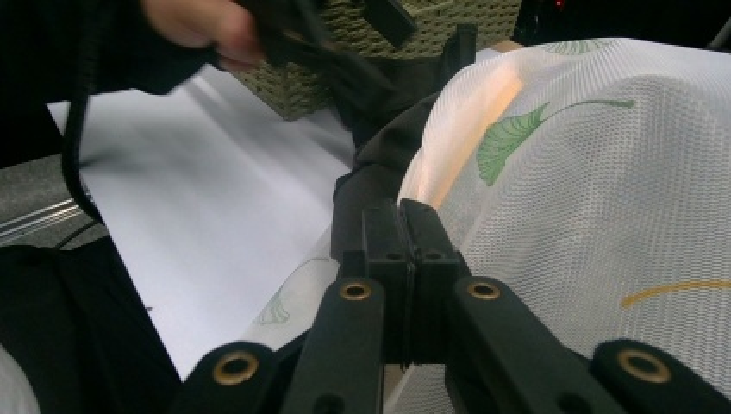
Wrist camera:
**Need the farther of pixel (106,128) and pixel (178,354) from the camera.**
pixel (106,128)

**Need the farther of pixel (276,78) and pixel (412,314) from the camera.**
pixel (276,78)

**Need the farther of pixel (221,259) and pixel (71,219) from the camera.**
pixel (71,219)

**Tell me how far into the scene pixel (211,159) sits, measured from the camera. [centimeters] A rough figure will do.**
33 cm

